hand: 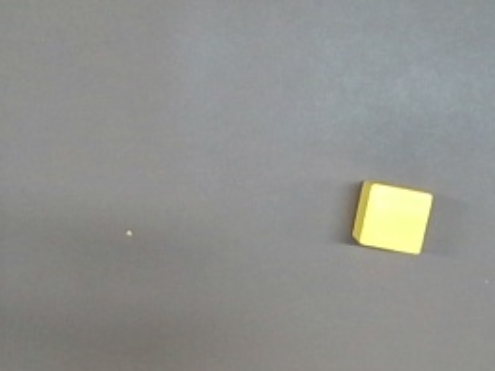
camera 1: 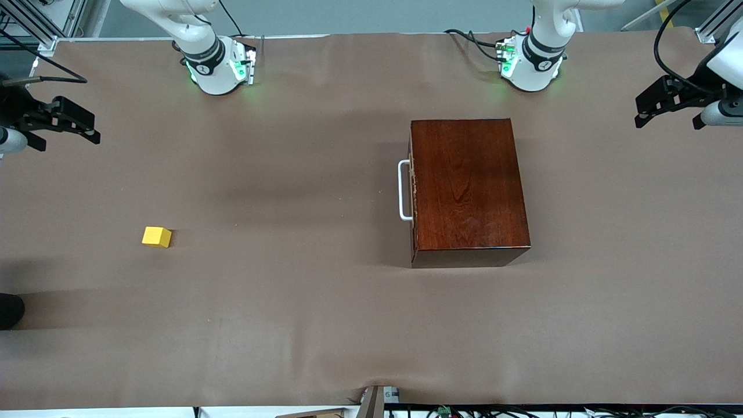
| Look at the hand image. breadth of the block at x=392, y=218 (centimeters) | 6 |
